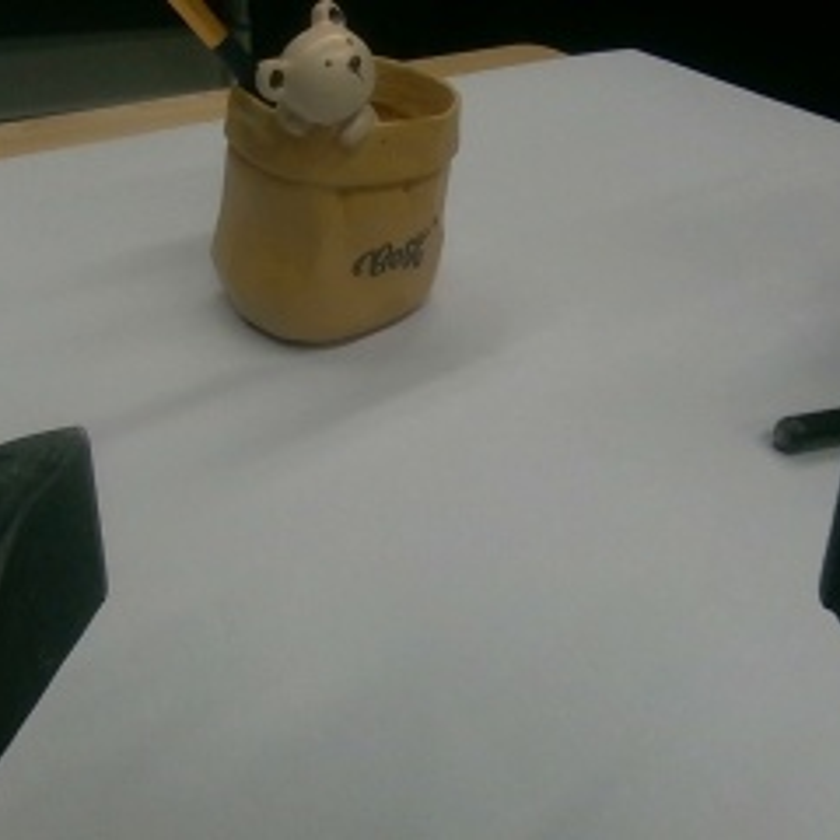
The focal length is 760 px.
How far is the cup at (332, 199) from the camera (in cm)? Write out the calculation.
Real size ≈ 7.5 cm
Endpoints: (225, 188), (444, 212)
Size in pixels = sqrt((444 - 225)^2 + (212 - 188)^2) = 220 px
Depth = focal length * real size / size in pixels = 760 * 7.5 / 220 = 25.9 cm
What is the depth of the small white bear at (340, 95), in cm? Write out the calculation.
Real size ≈ 3.1 cm
Endpoints: (290, 45), (372, 127)
Size in pixels = sqrt((372 - 290)^2 + (127 - 45)^2) = 116 px
Depth = focal length * real size / size in pixels = 760 * 3.1 / 116 = 20.3 cm
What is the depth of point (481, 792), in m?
0.157
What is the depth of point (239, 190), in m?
0.248
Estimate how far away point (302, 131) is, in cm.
21.8
